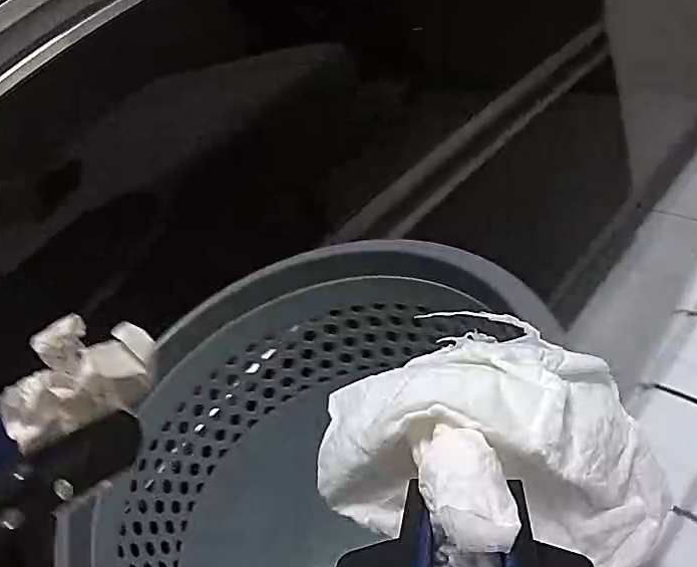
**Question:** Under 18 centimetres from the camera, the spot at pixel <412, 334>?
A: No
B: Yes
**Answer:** A

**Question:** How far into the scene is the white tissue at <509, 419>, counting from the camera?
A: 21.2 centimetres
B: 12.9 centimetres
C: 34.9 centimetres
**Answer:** B

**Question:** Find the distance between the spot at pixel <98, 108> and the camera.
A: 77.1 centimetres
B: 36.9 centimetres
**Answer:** B

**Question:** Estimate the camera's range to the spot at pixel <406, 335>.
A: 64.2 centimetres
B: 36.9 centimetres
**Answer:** B

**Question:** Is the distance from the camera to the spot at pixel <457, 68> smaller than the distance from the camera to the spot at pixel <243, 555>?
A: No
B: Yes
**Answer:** A

